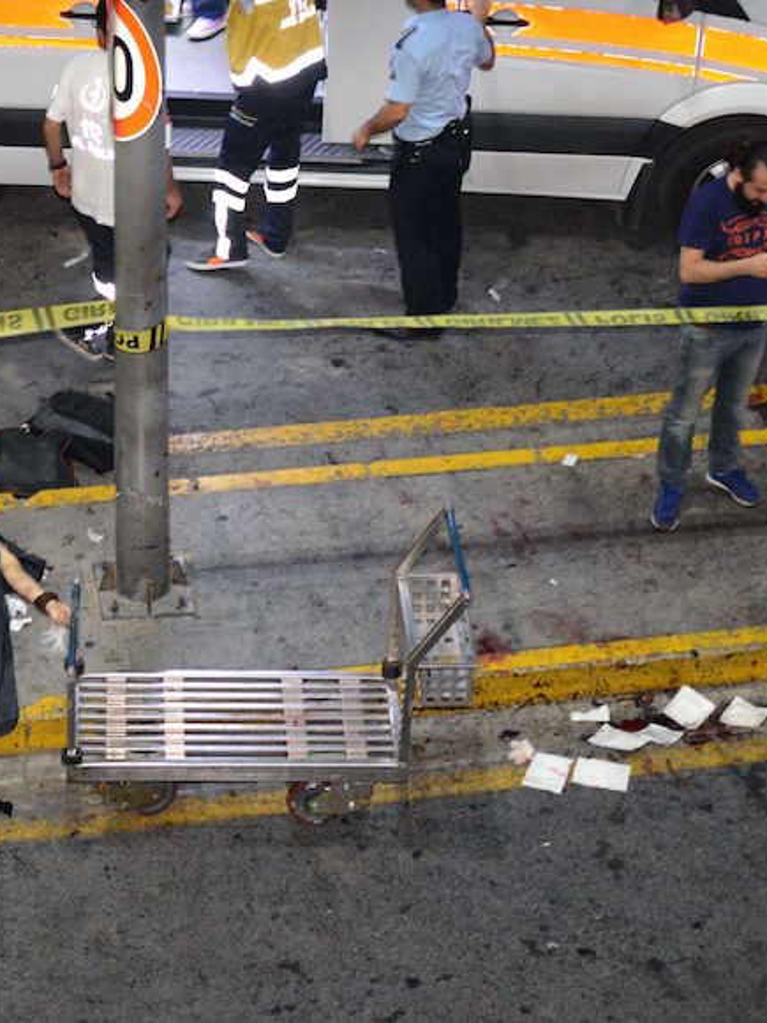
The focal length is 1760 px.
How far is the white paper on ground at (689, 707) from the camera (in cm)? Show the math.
Endpoints: (674, 695), (706, 721)
Actual size ≈ 15.6 cm
Apparent size = √((706 − 674)² + (721 − 695)²) = 41 px
Depth = focal length × actual size ÷ apparent size = 1760 × 15.6 ÷ 41 = 669.7 cm
